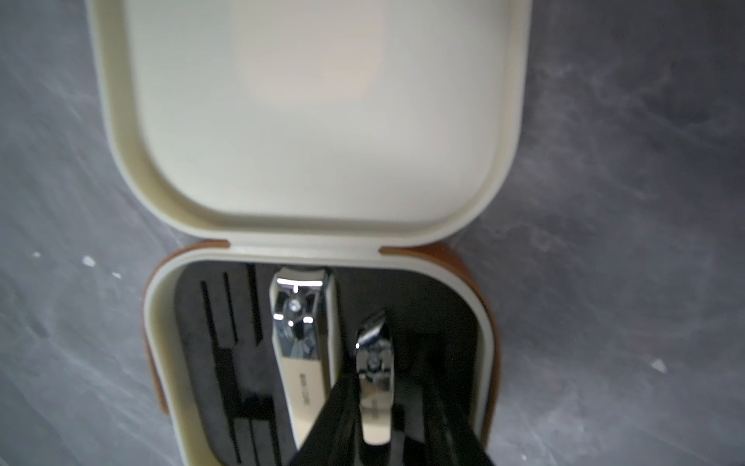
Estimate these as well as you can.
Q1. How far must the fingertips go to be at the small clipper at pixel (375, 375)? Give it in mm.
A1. 12 millimeters.

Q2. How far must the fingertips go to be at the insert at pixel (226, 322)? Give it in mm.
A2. 56 millimeters.

